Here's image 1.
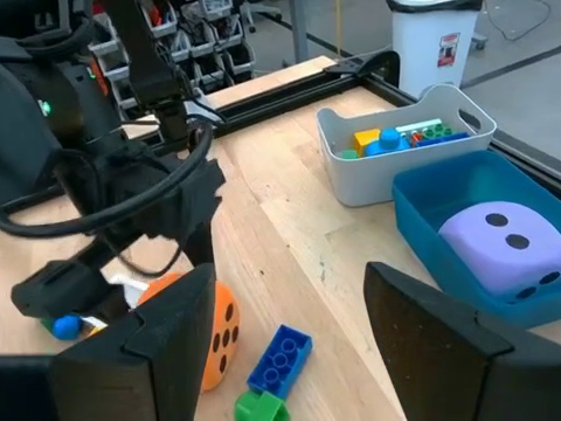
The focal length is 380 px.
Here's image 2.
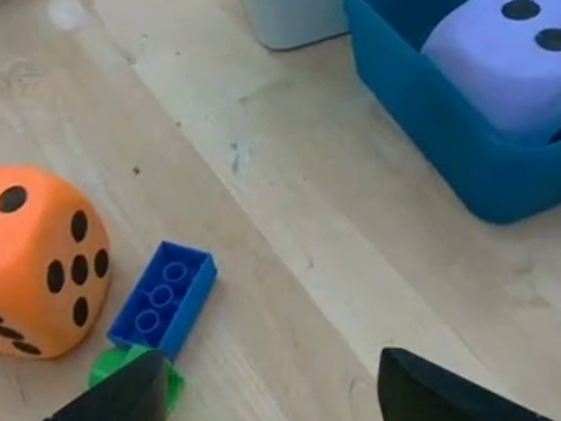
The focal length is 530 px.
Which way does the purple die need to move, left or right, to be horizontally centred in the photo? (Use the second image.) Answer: Left
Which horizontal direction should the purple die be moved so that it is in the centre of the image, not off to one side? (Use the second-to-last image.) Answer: Left
